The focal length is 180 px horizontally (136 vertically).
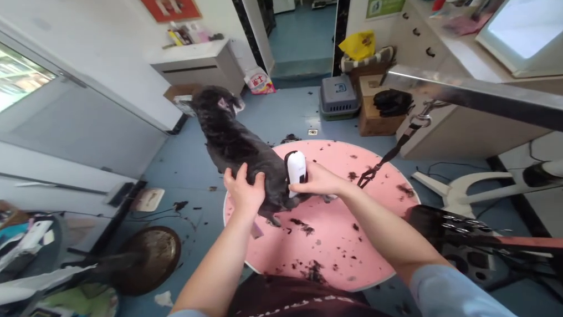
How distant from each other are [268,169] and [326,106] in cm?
148.3

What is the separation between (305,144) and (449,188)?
117.4cm

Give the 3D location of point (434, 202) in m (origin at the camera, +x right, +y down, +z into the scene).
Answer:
(1.173, 0.450, 1.314)

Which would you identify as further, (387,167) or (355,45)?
(355,45)

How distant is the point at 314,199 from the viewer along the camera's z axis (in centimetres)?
65.7

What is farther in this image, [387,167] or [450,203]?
[450,203]

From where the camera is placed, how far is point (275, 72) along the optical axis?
2267 millimetres

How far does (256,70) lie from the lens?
213.4 cm

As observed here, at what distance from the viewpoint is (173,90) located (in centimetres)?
211.4

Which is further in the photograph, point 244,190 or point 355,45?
point 355,45

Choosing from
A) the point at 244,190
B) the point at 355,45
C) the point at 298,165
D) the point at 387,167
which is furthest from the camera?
the point at 355,45

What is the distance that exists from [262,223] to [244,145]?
41.2 centimetres

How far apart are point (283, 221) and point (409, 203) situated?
0.446 m

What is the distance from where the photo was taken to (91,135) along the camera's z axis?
171.5 centimetres

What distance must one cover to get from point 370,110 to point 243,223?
1.542 metres

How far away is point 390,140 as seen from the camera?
1684mm

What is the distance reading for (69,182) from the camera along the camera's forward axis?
166.1 centimetres

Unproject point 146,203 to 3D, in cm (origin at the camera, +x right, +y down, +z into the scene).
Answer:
(-146.3, 65.1, 192.4)

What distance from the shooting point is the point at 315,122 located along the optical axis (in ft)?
6.172

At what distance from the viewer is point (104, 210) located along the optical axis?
1.763 m

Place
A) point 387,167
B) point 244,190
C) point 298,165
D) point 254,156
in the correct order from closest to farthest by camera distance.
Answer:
point 298,165 → point 244,190 → point 254,156 → point 387,167

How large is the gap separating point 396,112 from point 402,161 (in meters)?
0.549

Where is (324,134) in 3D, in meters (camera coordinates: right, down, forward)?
(0.443, -0.322, 1.808)
